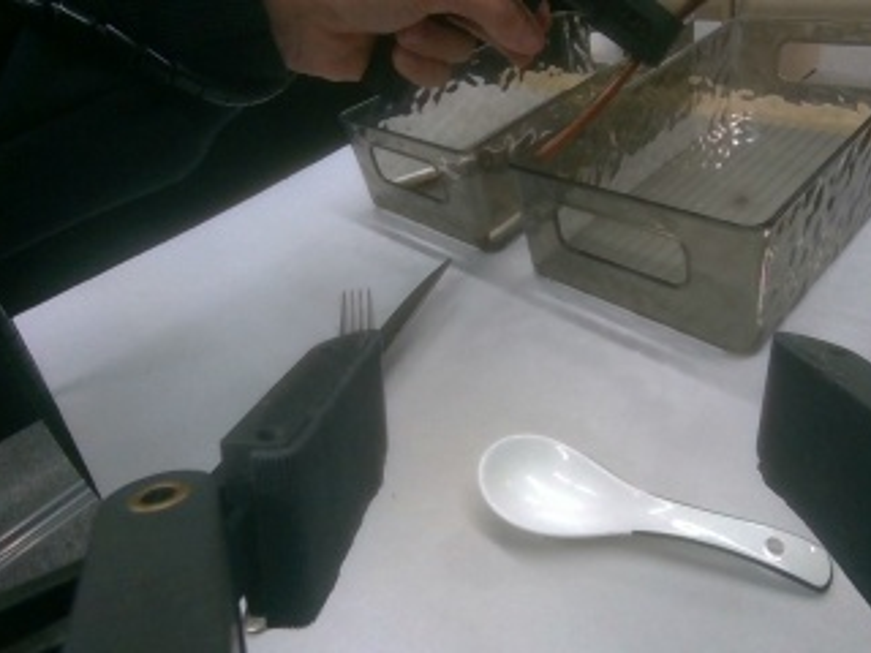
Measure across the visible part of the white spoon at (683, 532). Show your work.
Physical size ≈ 13.5 cm
Opposite edges: (480, 465), (828, 581)
Size in the image = √((828 − 480)² + (581 − 465)²) = 367 px
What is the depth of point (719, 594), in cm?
21.3
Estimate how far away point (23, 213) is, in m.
0.264
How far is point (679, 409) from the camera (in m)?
0.277
